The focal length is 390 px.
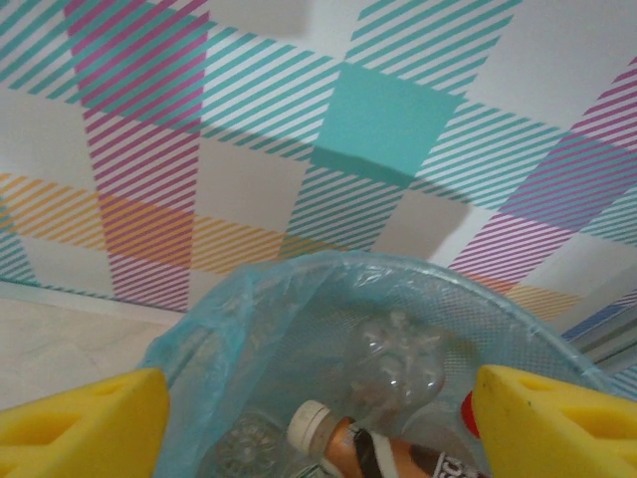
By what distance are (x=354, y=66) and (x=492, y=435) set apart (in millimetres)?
233

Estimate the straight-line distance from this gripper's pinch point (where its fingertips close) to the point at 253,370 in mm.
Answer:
116

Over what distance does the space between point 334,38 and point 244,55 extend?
0.196ft

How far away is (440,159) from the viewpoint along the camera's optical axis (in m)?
0.31

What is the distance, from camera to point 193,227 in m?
0.38

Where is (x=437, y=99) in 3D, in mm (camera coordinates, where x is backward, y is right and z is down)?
(-272, 86, -99)

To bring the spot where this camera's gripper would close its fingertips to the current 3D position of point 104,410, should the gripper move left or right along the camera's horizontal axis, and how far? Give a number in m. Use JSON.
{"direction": "left", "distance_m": 0.039}

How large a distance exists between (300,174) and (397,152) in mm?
81

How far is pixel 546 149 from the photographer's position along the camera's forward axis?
29.9 centimetres

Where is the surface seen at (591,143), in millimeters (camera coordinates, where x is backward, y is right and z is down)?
(-294, 211, -73)

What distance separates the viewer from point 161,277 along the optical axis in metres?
0.44

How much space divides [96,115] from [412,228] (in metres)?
0.28

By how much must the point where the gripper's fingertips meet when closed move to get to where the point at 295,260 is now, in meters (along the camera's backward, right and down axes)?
(-0.120, -0.012, -0.024)

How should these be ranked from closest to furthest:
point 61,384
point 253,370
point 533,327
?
point 253,370, point 533,327, point 61,384

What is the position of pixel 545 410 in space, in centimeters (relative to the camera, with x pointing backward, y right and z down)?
(-6.8, 4.1, 3.0)

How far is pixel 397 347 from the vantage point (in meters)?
0.24

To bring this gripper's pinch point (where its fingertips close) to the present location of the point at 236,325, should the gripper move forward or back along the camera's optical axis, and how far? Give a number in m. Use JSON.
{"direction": "forward", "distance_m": 0.086}

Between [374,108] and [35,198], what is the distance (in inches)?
12.48

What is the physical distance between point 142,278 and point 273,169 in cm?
22.6

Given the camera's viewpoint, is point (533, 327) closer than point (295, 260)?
No

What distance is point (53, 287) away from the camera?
18.33 inches

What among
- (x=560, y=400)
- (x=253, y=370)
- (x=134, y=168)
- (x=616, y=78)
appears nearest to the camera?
(x=560, y=400)

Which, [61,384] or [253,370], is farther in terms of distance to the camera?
[61,384]

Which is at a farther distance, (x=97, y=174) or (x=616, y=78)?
(x=97, y=174)

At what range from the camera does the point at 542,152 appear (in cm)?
30.2

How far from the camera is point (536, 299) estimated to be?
451mm

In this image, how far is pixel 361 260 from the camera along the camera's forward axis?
0.746 ft
